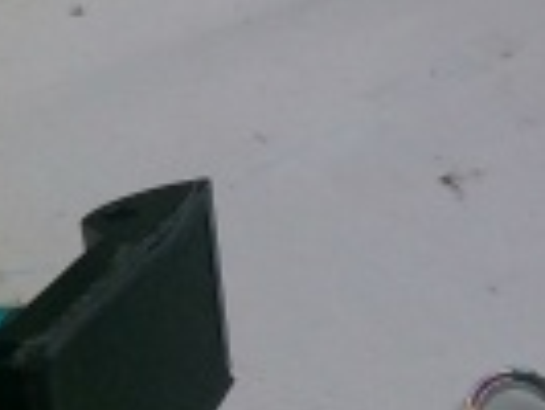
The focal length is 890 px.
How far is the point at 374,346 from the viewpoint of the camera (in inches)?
8.11

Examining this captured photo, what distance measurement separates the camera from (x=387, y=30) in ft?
1.05

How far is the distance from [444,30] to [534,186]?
93 mm

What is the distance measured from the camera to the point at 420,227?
23.7cm

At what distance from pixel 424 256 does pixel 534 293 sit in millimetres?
30

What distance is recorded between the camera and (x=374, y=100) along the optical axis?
11.18 inches

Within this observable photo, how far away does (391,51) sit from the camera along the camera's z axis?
30.8 centimetres

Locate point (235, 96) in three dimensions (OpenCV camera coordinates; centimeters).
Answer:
(-1.0, -3.4, 29.0)

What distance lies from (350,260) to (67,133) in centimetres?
9.8

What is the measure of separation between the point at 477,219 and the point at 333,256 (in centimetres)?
4.1

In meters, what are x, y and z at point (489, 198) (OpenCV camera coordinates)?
(0.061, -0.002, 0.244)

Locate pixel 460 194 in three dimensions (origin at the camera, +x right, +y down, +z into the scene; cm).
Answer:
(5.3, -0.3, 24.6)

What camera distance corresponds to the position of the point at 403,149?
0.26 meters

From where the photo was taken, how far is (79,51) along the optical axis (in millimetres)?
314

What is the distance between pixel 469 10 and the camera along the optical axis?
0.33 metres

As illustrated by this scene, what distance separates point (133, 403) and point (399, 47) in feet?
0.80

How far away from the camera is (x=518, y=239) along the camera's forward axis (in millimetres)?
230

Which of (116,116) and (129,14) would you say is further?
(129,14)
